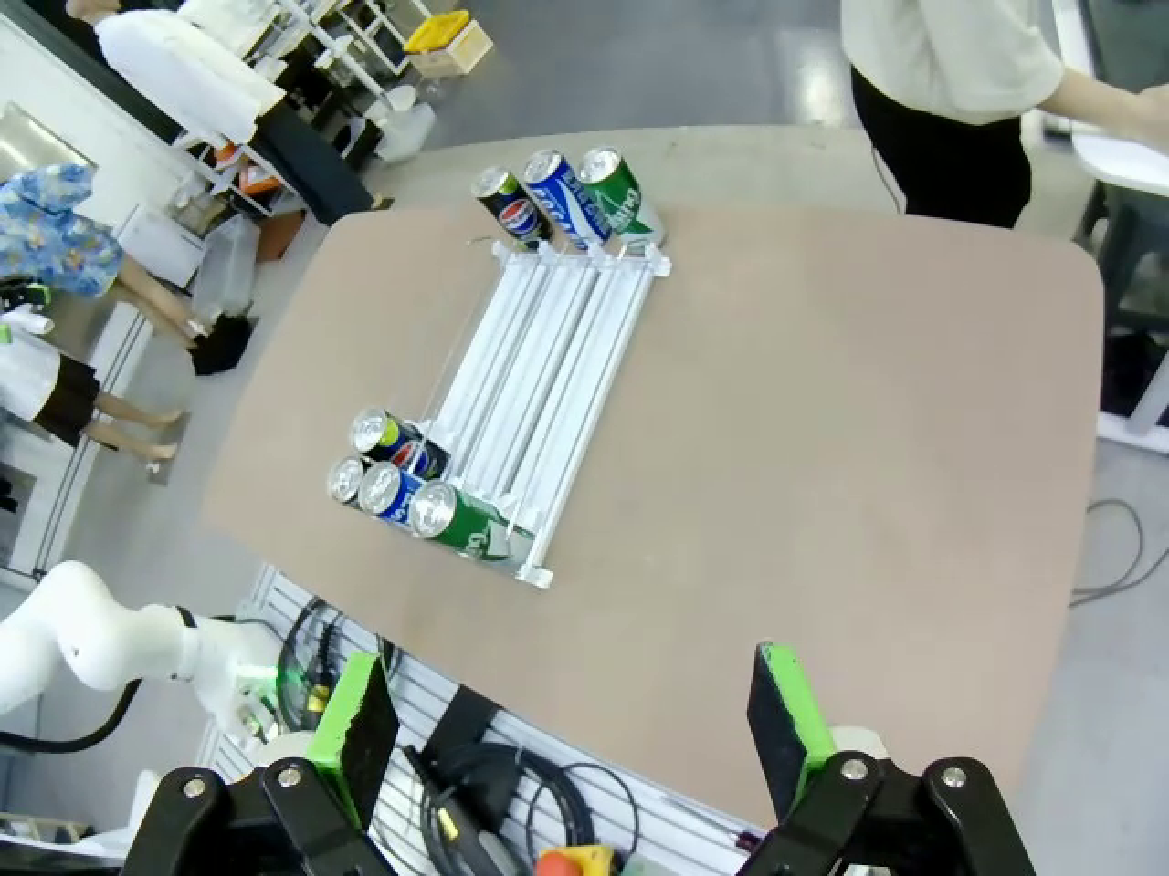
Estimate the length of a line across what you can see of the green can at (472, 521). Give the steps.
Real size ≈ 4.9 cm
Opposite edges: (458, 551), (483, 502)
Apparent size = sqrt((483 - 458)^2 + (551 - 502)^2) = 55 px
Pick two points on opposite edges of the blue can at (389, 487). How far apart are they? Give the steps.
Real size ≈ 4.9 cm
Opposite edges: (378, 517), (397, 468)
Apparent size = sqrt((397 - 378)^2 + (517 - 468)^2) = 53 px
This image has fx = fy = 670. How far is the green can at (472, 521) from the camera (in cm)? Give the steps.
Distance from the camera = focal length * real size / apparent size = 670 * 4.9 / 55 = 59.7 cm
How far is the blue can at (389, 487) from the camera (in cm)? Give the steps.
Distance from the camera = focal length * real size / apparent size = 670 * 4.9 / 53 = 61.9 cm
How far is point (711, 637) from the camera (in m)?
0.554
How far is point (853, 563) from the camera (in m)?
0.520
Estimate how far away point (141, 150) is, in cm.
329.2
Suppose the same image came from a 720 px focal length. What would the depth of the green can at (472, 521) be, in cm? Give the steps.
Distance from the camera = focal length * real size / apparent size = 720 * 4.9 / 55 = 64.1 cm
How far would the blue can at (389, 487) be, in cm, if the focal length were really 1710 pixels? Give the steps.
Distance from the camera = focal length * real size / apparent size = 1710 * 4.9 / 53 = 158.1 cm
